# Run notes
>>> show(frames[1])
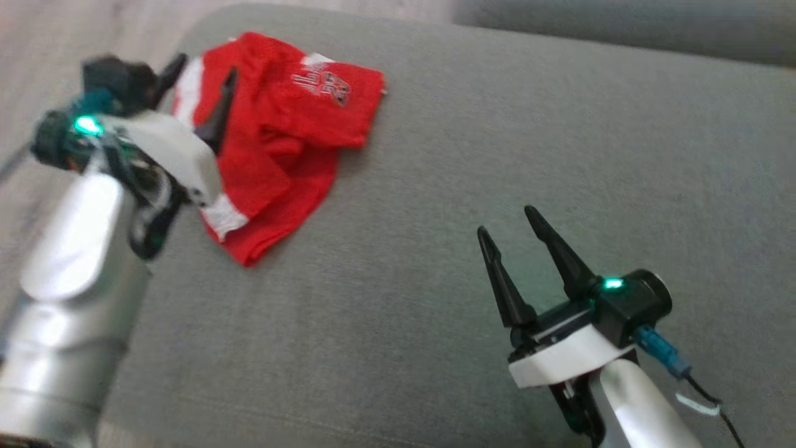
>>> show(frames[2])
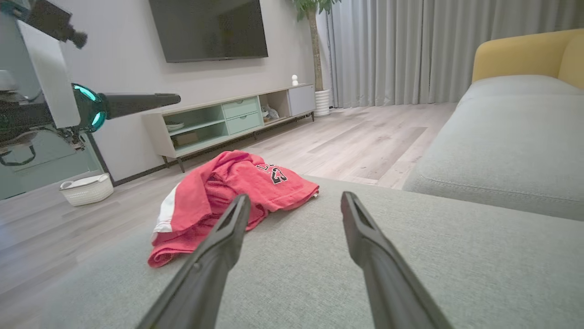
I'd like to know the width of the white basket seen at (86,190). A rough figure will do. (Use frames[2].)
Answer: 0.2 metres
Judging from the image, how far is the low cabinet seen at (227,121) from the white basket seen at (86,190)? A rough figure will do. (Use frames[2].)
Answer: 1.2 metres
